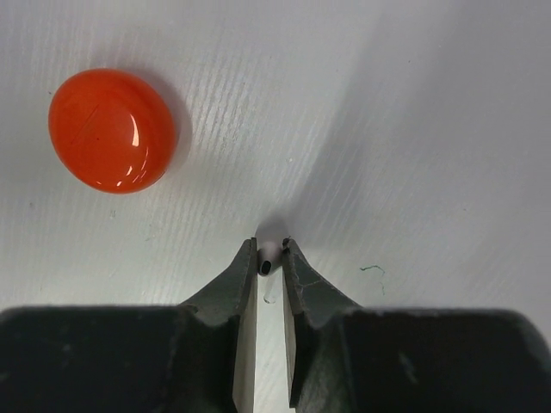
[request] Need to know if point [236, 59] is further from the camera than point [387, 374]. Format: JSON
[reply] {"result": true}
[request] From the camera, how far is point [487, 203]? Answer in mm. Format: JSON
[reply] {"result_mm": 135}
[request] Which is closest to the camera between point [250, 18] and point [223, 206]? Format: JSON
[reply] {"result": "point [250, 18]"}
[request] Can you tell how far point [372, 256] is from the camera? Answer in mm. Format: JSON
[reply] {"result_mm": 150}
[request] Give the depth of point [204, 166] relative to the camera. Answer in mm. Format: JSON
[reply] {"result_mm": 145}
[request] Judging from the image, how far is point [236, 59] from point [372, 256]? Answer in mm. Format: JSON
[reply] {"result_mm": 100}
